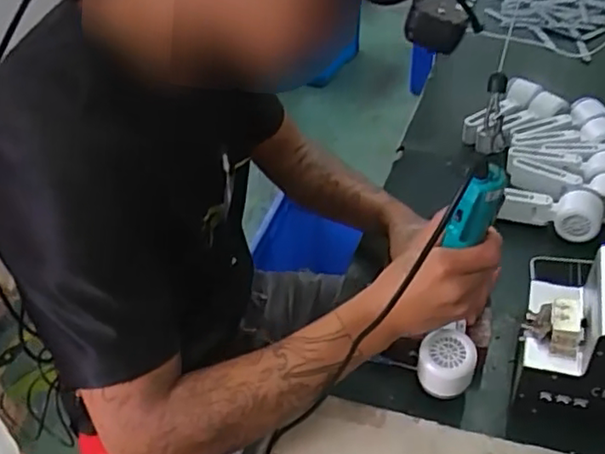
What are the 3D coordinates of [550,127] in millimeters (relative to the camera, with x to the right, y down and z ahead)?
(374, -149, 960)

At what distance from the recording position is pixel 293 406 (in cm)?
58.0

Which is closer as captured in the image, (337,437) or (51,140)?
(51,140)

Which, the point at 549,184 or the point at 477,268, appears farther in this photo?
the point at 549,184

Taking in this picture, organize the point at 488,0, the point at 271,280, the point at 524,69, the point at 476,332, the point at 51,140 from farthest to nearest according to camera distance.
the point at 488,0 → the point at 524,69 → the point at 271,280 → the point at 476,332 → the point at 51,140

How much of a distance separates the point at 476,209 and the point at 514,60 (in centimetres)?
75.9

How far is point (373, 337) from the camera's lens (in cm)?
58.4

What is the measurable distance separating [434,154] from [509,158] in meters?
0.128

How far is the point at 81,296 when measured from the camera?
1.741 ft

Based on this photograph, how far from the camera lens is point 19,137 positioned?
53.8 centimetres

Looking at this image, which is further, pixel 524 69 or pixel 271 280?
pixel 524 69

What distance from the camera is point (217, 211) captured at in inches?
29.13

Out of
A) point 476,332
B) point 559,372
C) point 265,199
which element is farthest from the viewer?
point 265,199

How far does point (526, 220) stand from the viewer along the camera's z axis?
0.849 metres

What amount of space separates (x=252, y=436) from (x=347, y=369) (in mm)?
106

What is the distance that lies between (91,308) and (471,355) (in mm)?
361

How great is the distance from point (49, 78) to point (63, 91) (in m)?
0.019

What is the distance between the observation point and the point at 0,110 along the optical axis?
563 mm

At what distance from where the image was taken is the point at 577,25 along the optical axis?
4.155 feet

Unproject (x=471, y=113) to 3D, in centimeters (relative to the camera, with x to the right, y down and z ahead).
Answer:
(25.4, -16.9, 95.7)

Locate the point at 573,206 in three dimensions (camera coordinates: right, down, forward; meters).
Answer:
(0.354, -0.027, 0.822)

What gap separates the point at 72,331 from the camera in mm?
533

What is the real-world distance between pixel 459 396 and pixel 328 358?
17.2 centimetres
